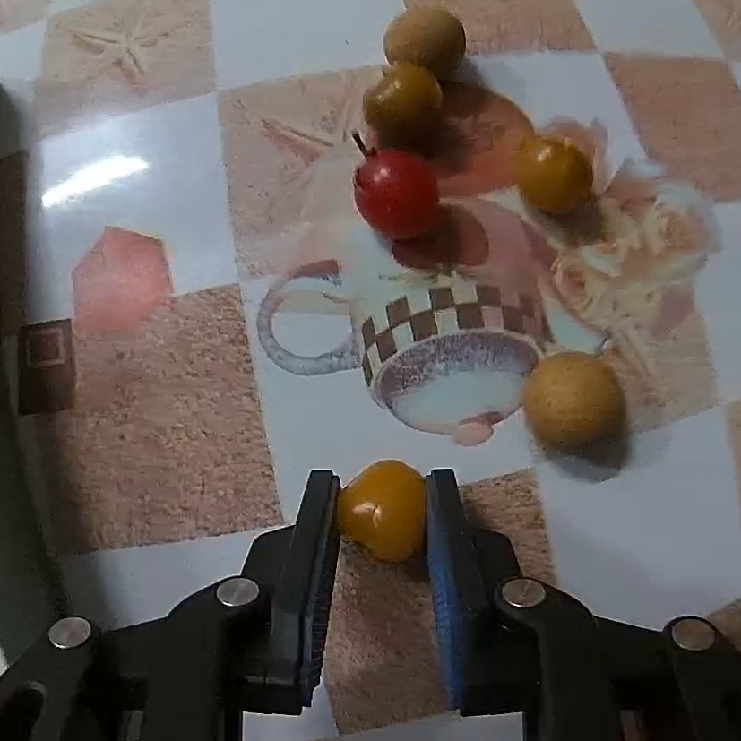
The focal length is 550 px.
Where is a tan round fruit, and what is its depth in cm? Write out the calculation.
Location: (573, 401)
Endpoints: (557, 353), (587, 444)
Apparent size = sqrt((587 - 557)**2 + (444 - 353)**2) = 96 px
Actual size ~ 2.3 cm
Depth = focal length * actual size / apparent size = 550 * 2.3 / 96 = 13.2 cm
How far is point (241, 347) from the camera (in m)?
0.139
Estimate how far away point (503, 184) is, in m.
0.153
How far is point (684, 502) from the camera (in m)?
0.139
